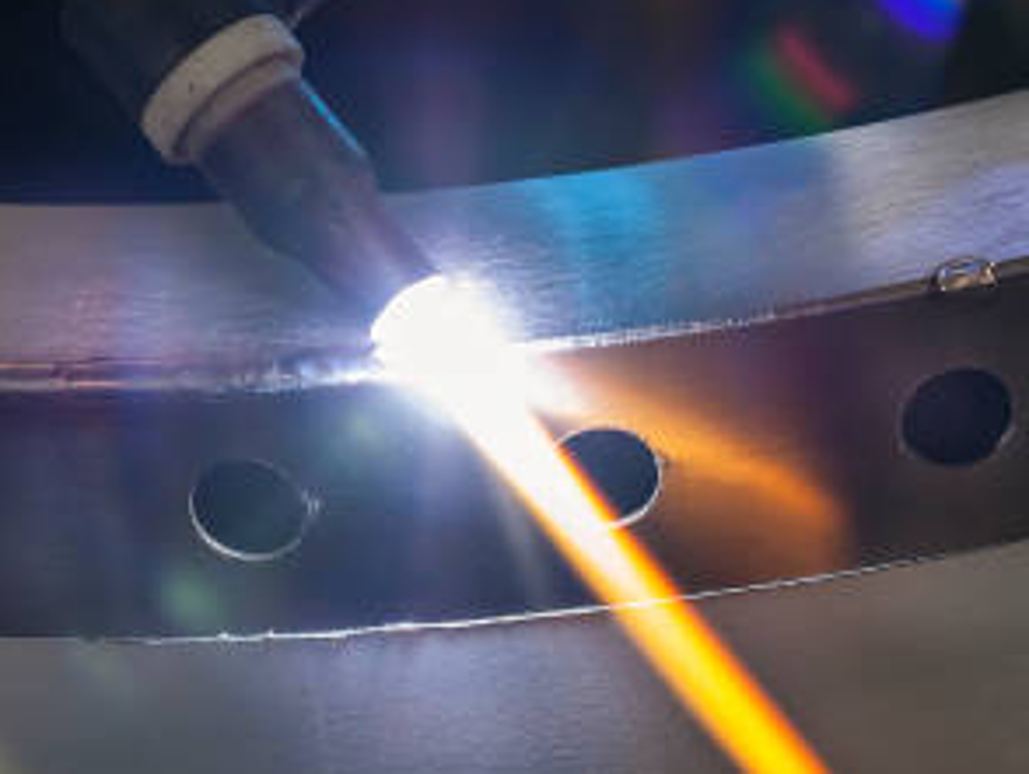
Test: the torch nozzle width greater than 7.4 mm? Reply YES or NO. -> YES
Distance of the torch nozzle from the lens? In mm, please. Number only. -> 369
